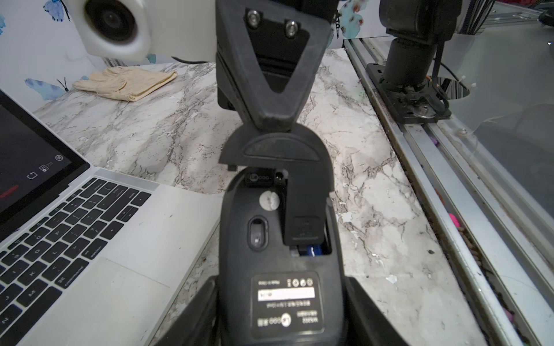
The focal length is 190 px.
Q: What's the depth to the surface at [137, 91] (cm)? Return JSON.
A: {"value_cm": 41}
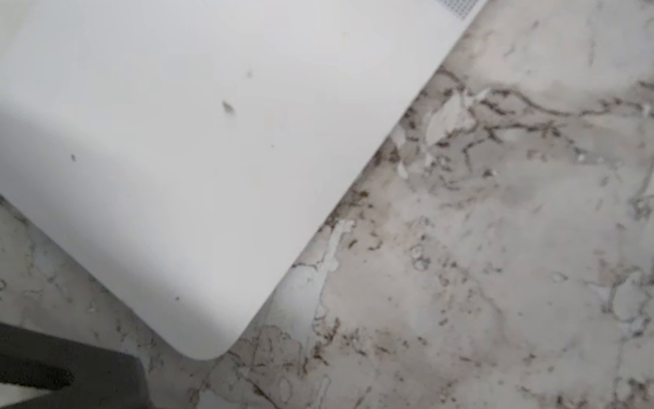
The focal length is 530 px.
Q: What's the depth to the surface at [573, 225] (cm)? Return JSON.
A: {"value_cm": 13}
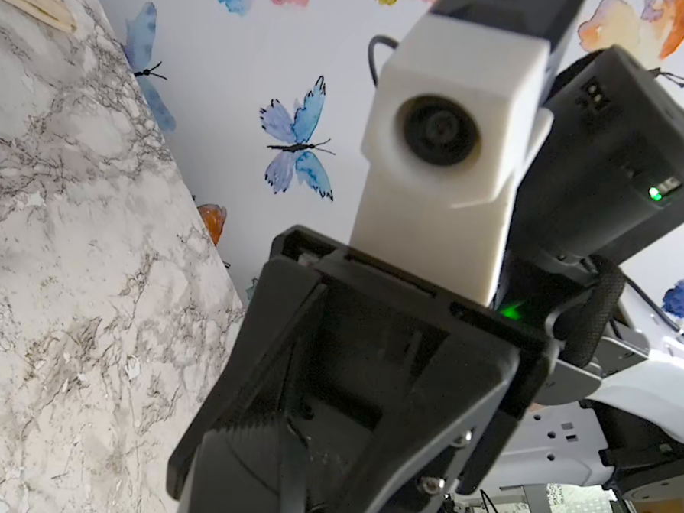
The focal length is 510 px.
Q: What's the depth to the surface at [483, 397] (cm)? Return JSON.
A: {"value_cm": 15}
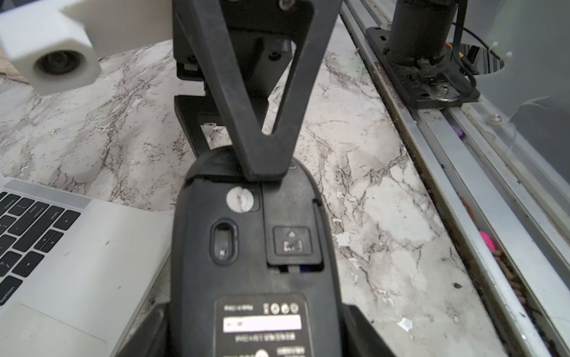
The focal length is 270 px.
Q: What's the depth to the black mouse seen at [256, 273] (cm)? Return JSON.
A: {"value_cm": 8}
